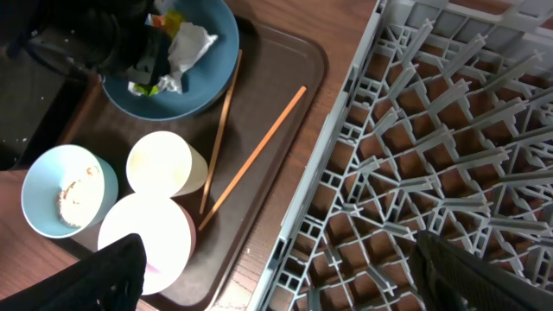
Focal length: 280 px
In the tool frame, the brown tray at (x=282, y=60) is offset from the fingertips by 0.4 inches right, 1.0 inches up and 14.0 inches forward.
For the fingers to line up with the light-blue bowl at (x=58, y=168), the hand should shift 12.0 inches left.
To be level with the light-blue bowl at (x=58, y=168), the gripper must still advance 10.7 inches.
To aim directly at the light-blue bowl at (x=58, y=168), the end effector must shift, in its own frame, down.
